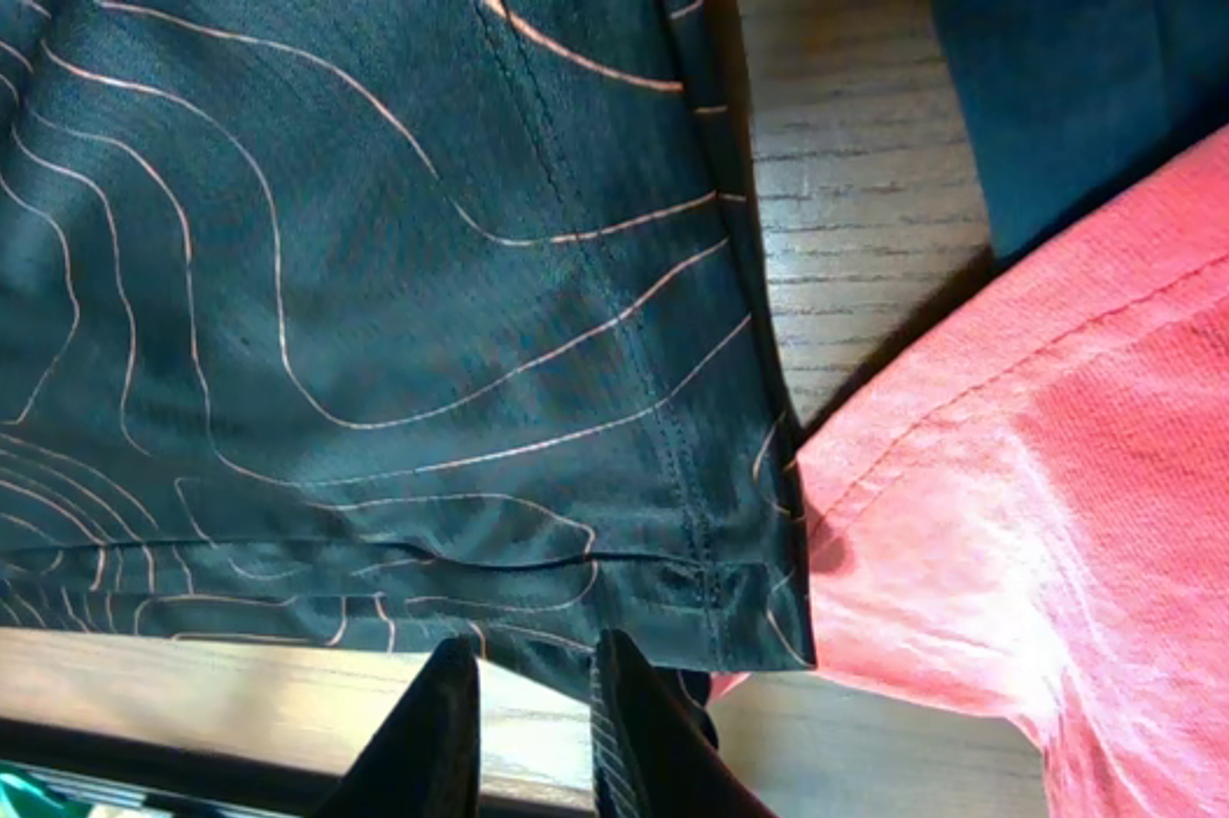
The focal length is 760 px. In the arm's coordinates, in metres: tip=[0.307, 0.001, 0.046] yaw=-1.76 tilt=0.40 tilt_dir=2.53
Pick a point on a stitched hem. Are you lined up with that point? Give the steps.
Stitched hem: at (677, 581)
Where the gripper would land: (583, 401)
Gap right in the picture ≈ 0.022 m
Gap up in the picture ≈ -0.042 m
Picture right, in the arm's axes = (cos(yaw), sin(yaw)) = (cos(-1.76), sin(-1.76)) = (-0.188, -0.982)
Picture up, in the arm's axes = (-sin(yaw), cos(yaw)) = (0.982, -0.188)
Move = gap right · picture right + gap up · picture up = 0.022 · (-0.188, -0.982) + (-0.042) · (0.982, -0.188) = (-0.045, -0.014) m
New position = tip + move = (0.307, 0.001) + (-0.045, -0.014) = (0.262, -0.013) m
Distance to move = √((-0.045)² + (-0.014)²) = 0.047 m
Lined up (within 0.02 m)? 0.047 ≥ 0.02, so no
